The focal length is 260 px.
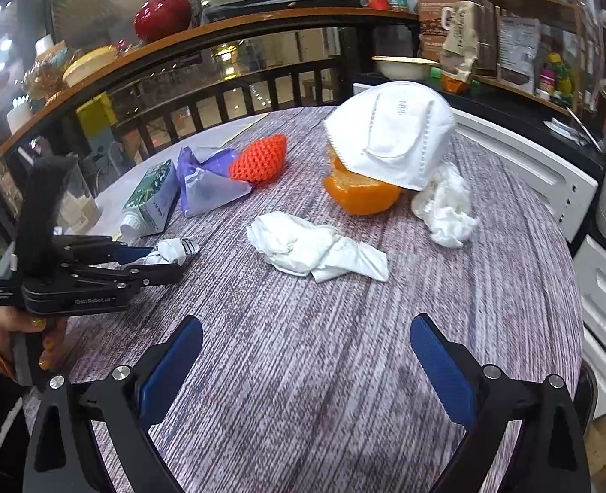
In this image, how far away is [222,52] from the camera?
101.3 cm

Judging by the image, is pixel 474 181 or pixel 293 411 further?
pixel 474 181

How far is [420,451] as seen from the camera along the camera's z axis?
104 mm

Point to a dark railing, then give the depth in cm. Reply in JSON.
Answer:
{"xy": [221, 92], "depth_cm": 112.9}

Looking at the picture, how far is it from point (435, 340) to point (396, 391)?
7.0 centimetres

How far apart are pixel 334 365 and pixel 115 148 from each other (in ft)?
3.63

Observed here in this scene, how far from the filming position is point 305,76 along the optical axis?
1252 millimetres

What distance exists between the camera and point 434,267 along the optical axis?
7.70 inches

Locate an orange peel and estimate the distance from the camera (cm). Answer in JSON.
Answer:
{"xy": [358, 195], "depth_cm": 21.3}

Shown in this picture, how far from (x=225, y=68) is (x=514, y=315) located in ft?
4.71

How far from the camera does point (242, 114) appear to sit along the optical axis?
125.2 cm

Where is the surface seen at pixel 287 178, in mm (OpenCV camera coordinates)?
(-20, -87, 331)

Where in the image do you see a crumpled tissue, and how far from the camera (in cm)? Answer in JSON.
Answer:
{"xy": [315, 247], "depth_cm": 20.0}

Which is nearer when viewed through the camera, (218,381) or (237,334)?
(218,381)

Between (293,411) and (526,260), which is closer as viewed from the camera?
(293,411)

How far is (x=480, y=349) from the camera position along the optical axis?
0.454 feet

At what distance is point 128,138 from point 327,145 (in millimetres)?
1189

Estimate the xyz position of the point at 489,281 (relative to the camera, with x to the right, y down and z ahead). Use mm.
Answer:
(151, 28, 174)

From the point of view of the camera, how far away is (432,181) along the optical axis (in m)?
0.21

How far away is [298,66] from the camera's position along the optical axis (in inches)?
46.82

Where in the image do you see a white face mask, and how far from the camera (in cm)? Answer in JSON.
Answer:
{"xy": [393, 135], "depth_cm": 20.9}
